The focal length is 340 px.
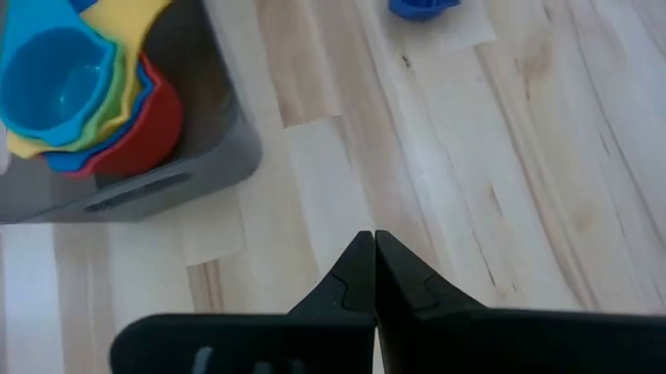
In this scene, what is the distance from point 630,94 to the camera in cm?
24.1

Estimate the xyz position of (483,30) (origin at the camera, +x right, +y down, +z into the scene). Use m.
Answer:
(0.114, -0.122, 0.258)

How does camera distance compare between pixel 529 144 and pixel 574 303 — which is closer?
pixel 574 303

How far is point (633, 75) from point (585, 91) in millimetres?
38

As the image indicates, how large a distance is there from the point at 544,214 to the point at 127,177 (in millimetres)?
283

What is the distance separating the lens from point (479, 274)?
21.8cm

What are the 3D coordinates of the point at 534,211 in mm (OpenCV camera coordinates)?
(133, 16, 225)

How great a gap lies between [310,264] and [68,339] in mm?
168

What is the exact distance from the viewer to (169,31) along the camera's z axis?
0.890 feet

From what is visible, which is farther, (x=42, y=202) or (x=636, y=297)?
(x=42, y=202)

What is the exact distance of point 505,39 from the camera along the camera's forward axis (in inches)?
10.05

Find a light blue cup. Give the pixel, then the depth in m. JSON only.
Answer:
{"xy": [52, 88], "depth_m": 0.194}

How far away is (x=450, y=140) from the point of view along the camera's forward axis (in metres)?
0.239

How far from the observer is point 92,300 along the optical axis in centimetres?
22.6

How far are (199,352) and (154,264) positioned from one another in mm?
226

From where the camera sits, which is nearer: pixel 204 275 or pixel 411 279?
pixel 411 279

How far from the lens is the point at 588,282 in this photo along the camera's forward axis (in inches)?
8.41

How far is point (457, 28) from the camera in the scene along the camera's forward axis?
25.9 cm
